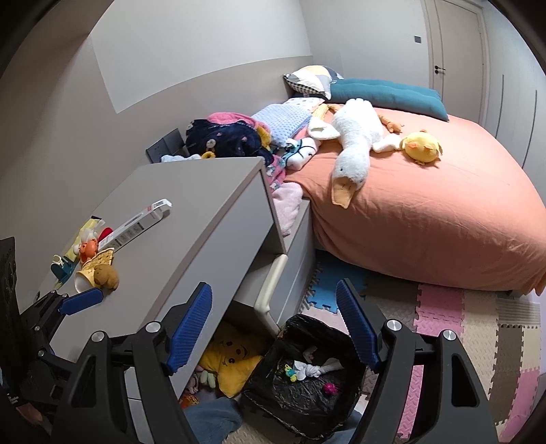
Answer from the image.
With pixel column 177, row 204 set to zero depth, pixel column 363, row 149 sits at 39 cm.
Between pixel column 276, row 254 and pixel column 124, row 195, the one more in the foreground is pixel column 124, row 195.
From the viewpoint of this photo, pixel column 356, row 127 is 83 cm away.
The real-world distance between pixel column 124, row 195 and pixel column 239, row 340 is approximately 70 cm.
Between pixel column 192, row 179 and pixel column 239, row 340, the nearer to the camera turns out to be pixel column 192, row 179.
The segment joining pixel column 363, row 149 and pixel column 276, row 254 has a length of 55 cm.
